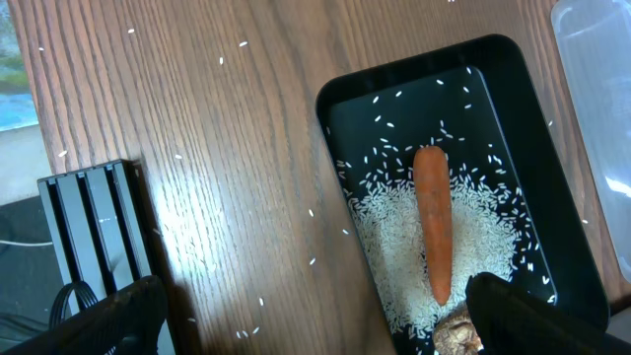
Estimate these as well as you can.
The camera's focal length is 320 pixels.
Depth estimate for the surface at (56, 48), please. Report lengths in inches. Approximately 10.1 inches.
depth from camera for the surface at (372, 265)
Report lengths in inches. It's roughly 10.8 inches from the lens.
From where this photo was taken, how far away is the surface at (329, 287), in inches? That's 10.7 inches.
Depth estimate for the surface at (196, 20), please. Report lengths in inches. Around 10.7 inches.
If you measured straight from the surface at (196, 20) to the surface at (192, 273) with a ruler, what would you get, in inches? Roughly 8.4 inches in a straight line.
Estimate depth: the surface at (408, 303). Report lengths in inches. 10.8 inches, roughly.
